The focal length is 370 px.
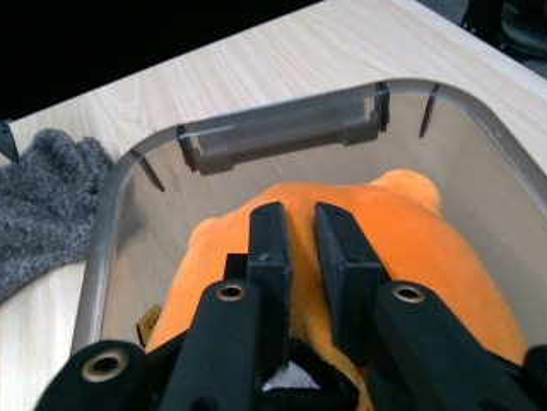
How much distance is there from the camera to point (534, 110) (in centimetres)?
32.2

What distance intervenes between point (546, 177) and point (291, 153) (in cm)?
10.4

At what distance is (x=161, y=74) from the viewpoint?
0.426 m

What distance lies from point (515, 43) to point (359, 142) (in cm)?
150.5

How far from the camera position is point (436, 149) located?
17.8 cm

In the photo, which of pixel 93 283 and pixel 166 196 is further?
pixel 166 196

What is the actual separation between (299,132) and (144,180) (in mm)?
76

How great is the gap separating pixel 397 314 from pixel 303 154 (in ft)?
0.439

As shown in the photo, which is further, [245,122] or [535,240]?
[245,122]

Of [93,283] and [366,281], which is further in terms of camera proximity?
[93,283]

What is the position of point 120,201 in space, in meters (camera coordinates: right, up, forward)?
(-0.063, 0.002, 0.151)

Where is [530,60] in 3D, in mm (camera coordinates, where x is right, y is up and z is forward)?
(914, 514, 1342)

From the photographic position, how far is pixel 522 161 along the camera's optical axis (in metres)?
0.136

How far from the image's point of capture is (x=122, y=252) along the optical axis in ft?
0.467

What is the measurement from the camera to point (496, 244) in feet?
0.511

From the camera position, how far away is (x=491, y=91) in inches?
13.47

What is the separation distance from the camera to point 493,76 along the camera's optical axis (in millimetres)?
354
